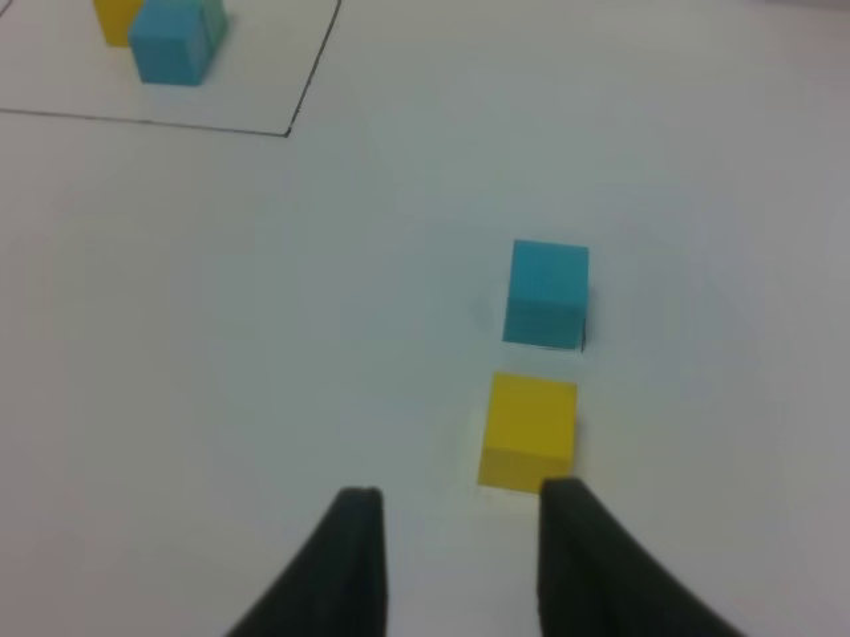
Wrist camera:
To grasp the sky-blue block seen at (545, 293), the jaws have to slide right.
The yellow block seen at (530, 430) lies to the gripper's right.
